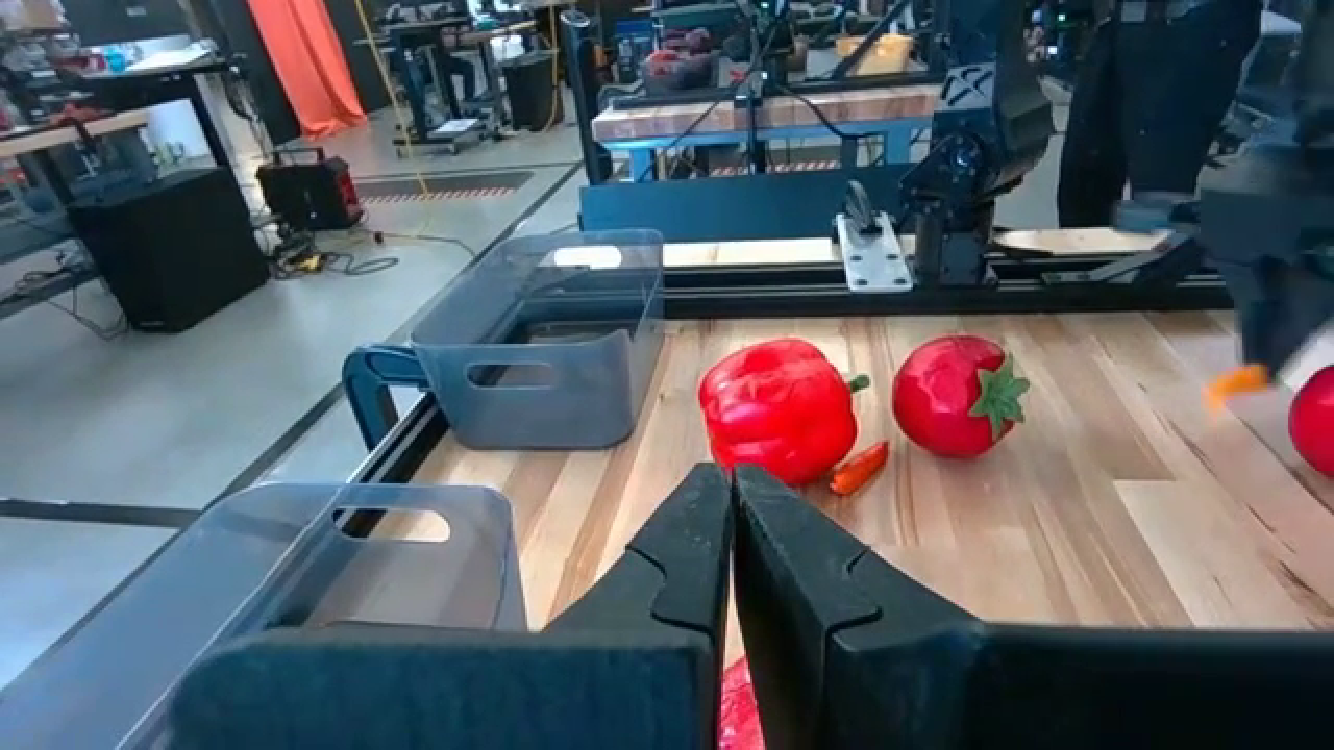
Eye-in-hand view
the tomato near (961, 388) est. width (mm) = 69
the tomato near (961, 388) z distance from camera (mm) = 358
